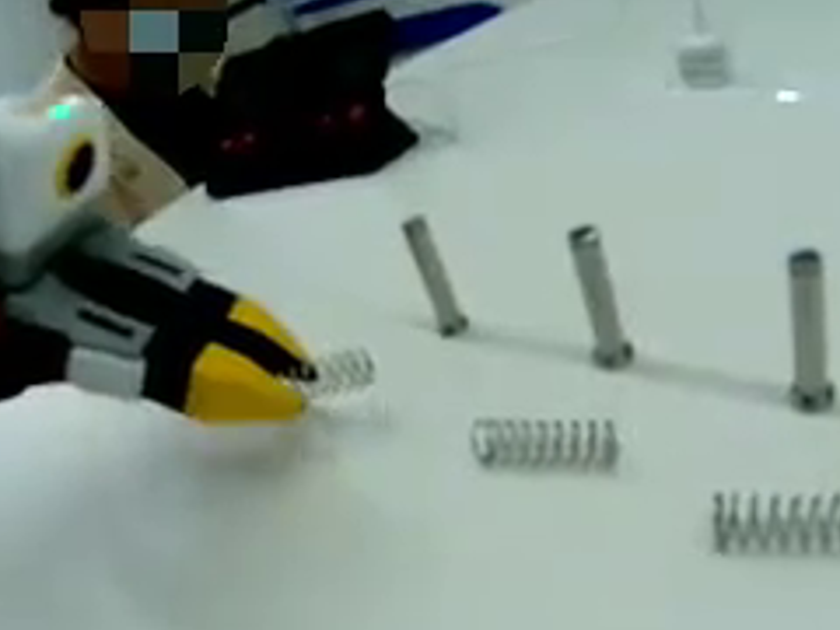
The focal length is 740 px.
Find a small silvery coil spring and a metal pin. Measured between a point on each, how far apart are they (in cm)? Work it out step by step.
Small silvery coil spring: pixel (509, 442), depth ~ 26.3 cm
Metal pin: pixel (610, 348), depth ~ 28.7 cm
Difference across the image ~ 5.2 cm
Depth difference = 28.7 - 26.3 = 2.4 cm
Total distance = sqrt(difference across the image**2 + depth difference**2) = sqrt(5.2**2 + 2.4**2) = 5.7 cm
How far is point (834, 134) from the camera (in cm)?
40.5
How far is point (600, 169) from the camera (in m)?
0.45
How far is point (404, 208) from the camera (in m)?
0.50
